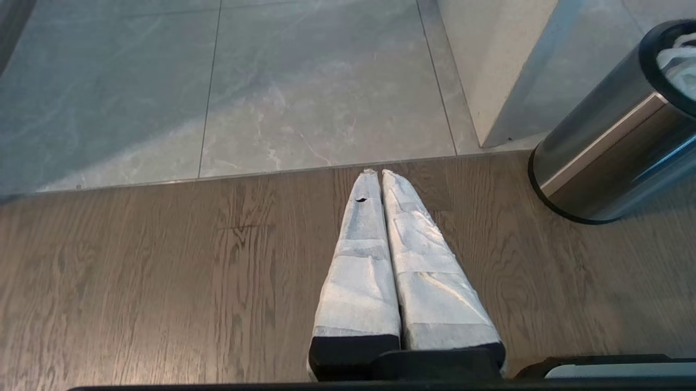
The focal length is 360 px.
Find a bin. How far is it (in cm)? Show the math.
Position in the image: (614, 158)
Edges: (595, 87), (684, 173)
Size in the image = sqrt((684 - 595)^2 + (173 - 87)^2) = 124 px
Physical size ≈ 19.7 cm
Depth = focal length * physical size / size in the image = 360 * 19.7 / 124 = 57.2 cm
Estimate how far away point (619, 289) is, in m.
0.69
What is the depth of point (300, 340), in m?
0.66
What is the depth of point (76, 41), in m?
1.04
